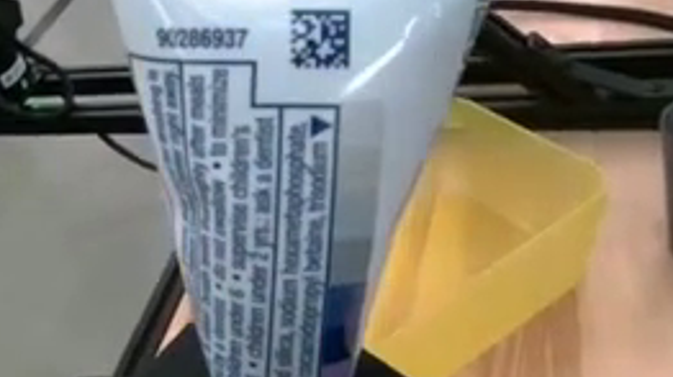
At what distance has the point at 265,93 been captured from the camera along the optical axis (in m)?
0.071

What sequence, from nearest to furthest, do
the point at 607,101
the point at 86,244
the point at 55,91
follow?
the point at 607,101 → the point at 55,91 → the point at 86,244

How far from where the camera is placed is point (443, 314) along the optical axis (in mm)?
413

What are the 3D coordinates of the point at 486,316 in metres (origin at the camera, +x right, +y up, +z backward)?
(0.073, -0.065, -0.439)

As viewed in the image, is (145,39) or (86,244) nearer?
(145,39)

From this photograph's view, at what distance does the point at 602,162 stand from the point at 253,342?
1.669ft

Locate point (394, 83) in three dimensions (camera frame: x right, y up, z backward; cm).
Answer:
(0.5, 0.9, -7.3)

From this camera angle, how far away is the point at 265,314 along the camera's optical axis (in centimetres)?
7.8

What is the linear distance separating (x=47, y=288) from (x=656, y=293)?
63.75 inches

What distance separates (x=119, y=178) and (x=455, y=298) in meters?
1.833

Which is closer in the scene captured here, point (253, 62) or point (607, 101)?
point (253, 62)

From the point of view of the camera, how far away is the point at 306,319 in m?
0.078

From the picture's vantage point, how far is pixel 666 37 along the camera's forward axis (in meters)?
0.638

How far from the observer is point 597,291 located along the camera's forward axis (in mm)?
480

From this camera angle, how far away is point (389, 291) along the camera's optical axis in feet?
1.632

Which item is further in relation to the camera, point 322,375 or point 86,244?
point 86,244

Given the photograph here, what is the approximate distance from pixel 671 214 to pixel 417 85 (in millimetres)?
430

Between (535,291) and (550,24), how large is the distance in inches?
11.48

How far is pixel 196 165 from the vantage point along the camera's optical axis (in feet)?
0.240

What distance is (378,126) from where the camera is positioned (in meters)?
0.074

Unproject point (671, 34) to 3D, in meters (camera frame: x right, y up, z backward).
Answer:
(0.229, 0.107, -0.640)

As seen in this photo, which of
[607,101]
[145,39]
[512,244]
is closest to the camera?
[145,39]

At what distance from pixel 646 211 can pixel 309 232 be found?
1.570 feet
